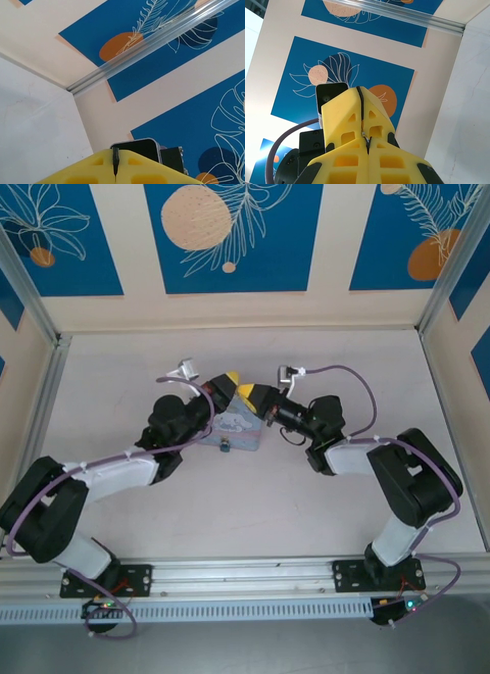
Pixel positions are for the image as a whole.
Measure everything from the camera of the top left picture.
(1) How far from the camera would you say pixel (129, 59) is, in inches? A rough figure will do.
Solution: 32 inches.
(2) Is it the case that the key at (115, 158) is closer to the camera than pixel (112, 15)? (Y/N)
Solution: Y.
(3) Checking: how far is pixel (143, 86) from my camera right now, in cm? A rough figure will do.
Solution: 78 centimetres.
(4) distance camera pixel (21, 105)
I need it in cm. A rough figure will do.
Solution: 50 centimetres.
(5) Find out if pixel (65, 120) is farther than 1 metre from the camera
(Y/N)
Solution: N.
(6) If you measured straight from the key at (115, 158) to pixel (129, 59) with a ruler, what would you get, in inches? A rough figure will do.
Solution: 29 inches.
